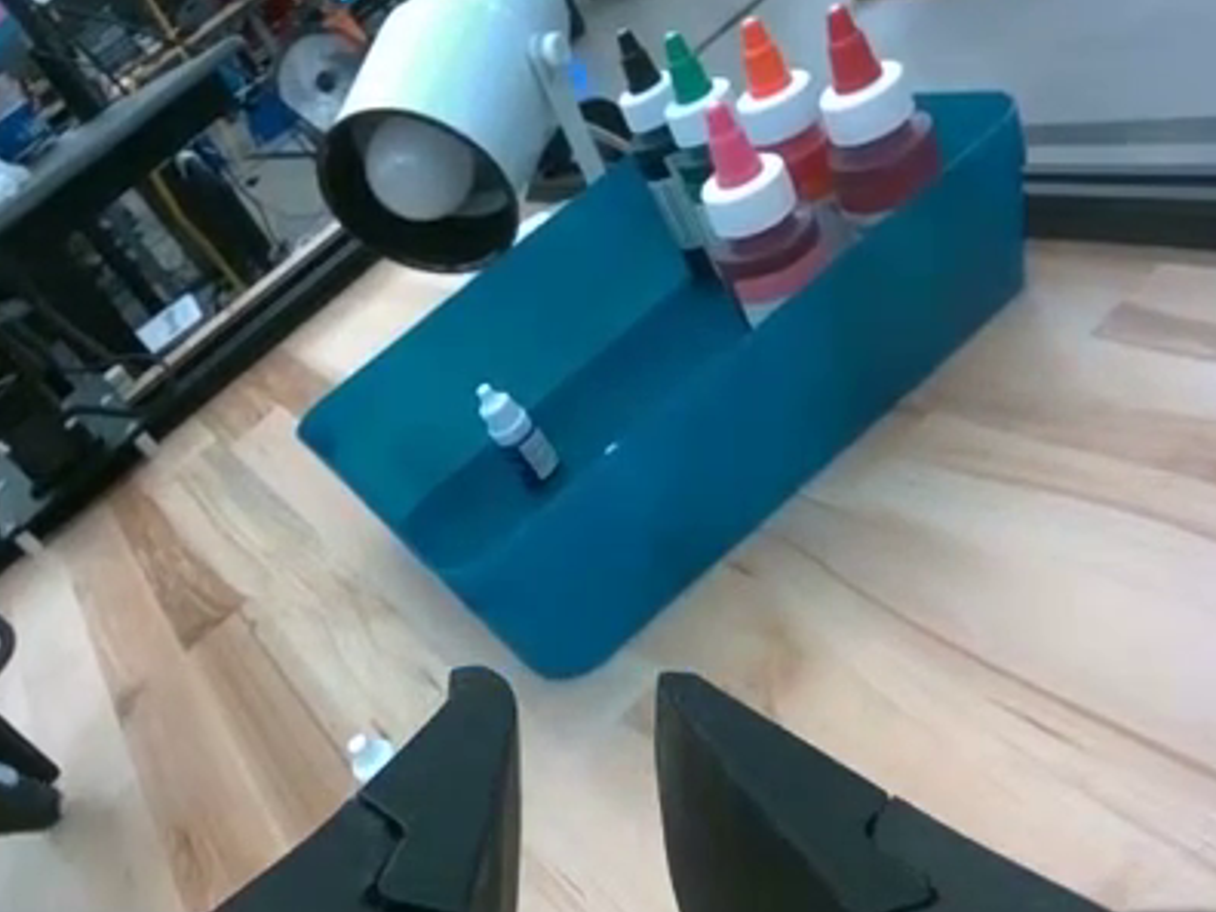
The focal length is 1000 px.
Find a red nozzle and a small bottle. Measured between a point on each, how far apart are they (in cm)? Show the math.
Red nozzle: at (852, 59), depth: about 31.4 cm
Small bottle: at (888, 164), depth: about 32.1 cm
Gap in the image plane: about 3.4 cm
Depth gap = 32.1 - 31.4 = 0.7 cm
Distance = sqrt(gap in the image plane^2 + depth gap^2) = sqrt(3.4^2 + 0.7^2) = 3.5 cm
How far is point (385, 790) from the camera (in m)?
0.077
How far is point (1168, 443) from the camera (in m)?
0.283
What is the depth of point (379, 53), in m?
0.507
